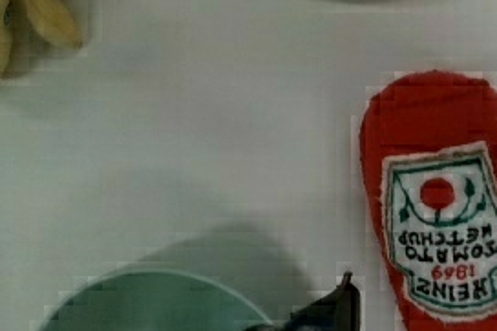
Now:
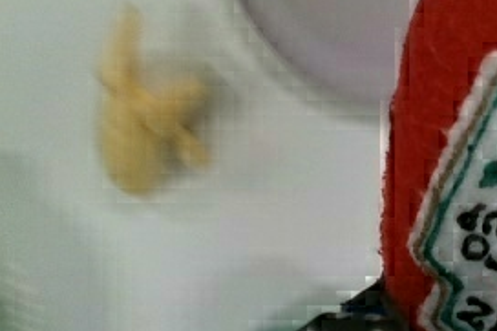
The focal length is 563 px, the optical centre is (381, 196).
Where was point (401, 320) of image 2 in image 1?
on the gripper
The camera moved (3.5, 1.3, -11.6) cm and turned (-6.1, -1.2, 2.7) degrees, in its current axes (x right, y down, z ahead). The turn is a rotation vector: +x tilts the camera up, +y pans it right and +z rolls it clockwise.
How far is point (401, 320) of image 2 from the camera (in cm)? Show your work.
Same point in image 1: it moves with the camera, so can't triangulate
Depth: about 12.9 cm
